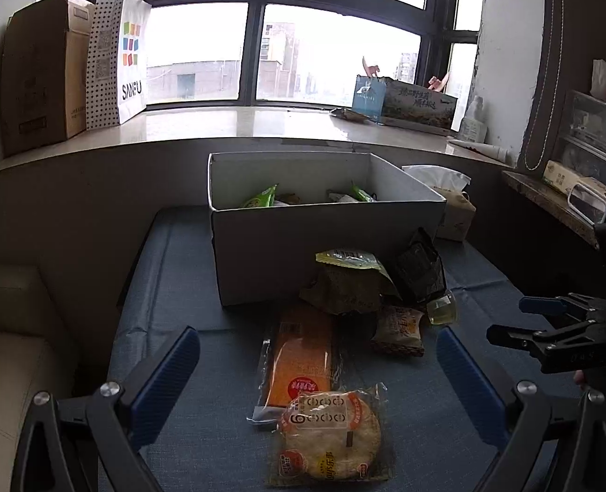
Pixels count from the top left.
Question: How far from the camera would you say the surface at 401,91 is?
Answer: about 77.9 cm

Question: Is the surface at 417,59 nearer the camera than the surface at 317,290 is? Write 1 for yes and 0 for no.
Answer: 0

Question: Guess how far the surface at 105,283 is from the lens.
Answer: about 56.1 cm

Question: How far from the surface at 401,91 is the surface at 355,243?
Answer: about 71.0 cm

